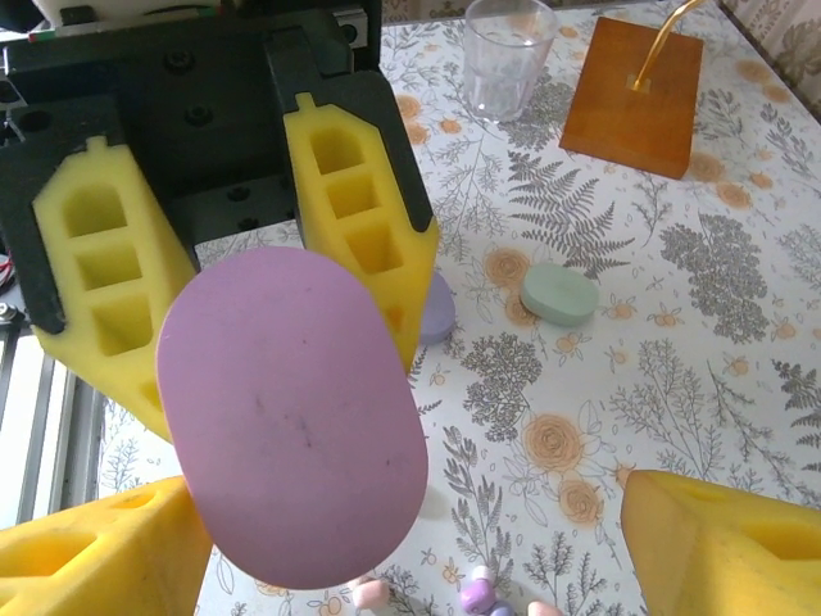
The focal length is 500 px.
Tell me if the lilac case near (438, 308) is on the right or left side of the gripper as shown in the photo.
Right
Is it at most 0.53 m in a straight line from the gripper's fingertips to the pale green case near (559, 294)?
Yes
